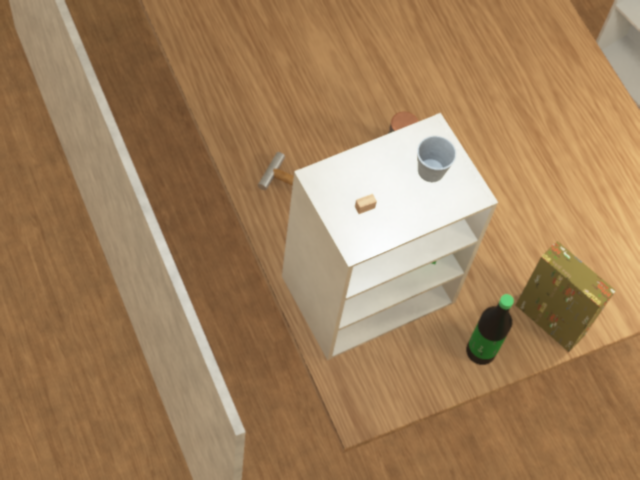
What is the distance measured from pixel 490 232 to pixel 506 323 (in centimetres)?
41.6

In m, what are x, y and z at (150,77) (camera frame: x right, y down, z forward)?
(-0.580, -0.556, 4.188)

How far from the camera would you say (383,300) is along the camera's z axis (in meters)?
2.881

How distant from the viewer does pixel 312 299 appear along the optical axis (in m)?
2.903

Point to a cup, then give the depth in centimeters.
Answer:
(435, 158), 266.4 centimeters

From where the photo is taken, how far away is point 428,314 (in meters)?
3.072

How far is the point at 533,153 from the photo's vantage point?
332.2 cm

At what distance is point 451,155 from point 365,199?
0.695 feet

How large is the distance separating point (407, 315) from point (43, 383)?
4.022 feet

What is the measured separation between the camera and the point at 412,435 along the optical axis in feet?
12.035

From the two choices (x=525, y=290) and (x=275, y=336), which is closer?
(x=525, y=290)

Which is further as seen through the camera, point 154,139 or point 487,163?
point 154,139

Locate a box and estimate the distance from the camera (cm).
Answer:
(564, 296), 289.8 cm

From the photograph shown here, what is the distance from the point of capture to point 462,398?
117.17 inches

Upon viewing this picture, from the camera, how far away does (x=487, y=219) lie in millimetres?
2694

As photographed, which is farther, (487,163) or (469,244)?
(487,163)

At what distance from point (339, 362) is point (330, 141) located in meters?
0.636

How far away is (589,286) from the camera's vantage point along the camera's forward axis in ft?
9.299

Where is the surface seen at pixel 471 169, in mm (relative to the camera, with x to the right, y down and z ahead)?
(331, -154, 2670)
